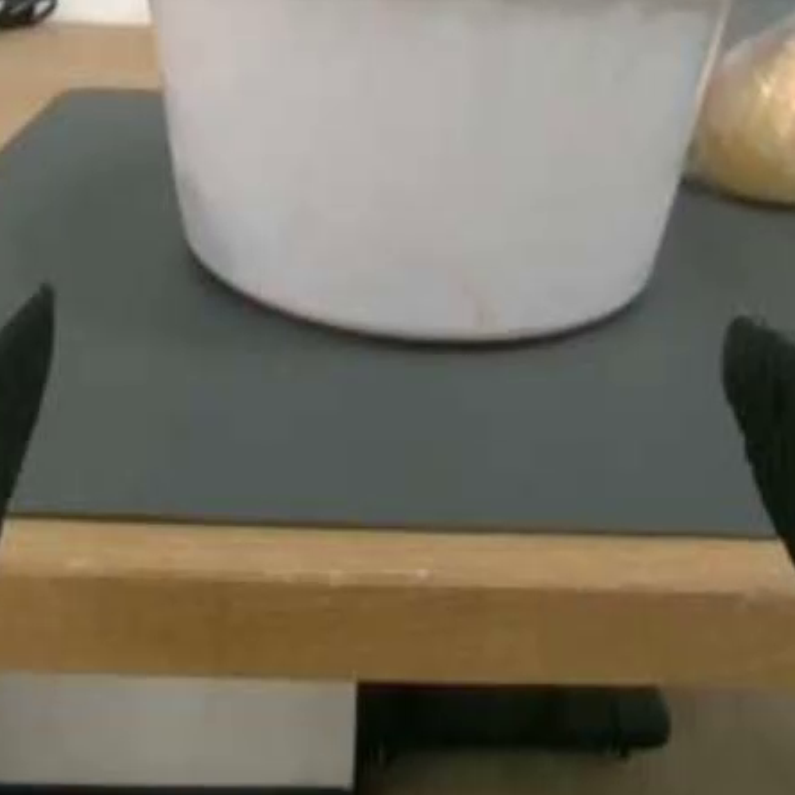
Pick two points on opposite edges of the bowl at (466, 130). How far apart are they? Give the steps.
True size ~ 18.3 cm
Edges: (165, 114), (690, 142)
Size in the image = sqrt((690 - 165)**2 + (142 - 114)**2) = 526 px
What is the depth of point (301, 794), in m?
1.11
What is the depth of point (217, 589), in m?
0.22
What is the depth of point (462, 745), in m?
1.24
